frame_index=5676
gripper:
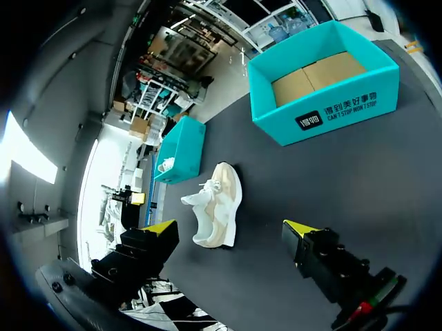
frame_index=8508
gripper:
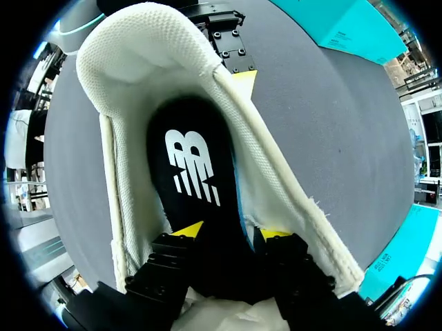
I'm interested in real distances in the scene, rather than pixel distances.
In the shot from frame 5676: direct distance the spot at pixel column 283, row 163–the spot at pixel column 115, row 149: 5.2 m.
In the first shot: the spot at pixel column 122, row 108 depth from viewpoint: 3.5 m.
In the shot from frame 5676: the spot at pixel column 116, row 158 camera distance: 3.7 m.
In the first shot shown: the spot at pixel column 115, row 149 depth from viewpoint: 3.7 m.
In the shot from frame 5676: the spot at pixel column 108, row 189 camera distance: 1.3 m.
